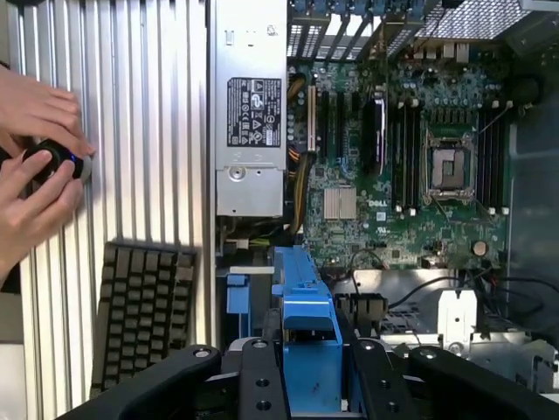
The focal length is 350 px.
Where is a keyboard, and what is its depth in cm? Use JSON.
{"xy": [144, 315], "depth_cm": 46.7}
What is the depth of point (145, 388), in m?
0.08
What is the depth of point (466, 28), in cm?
40.0
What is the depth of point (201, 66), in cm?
48.0
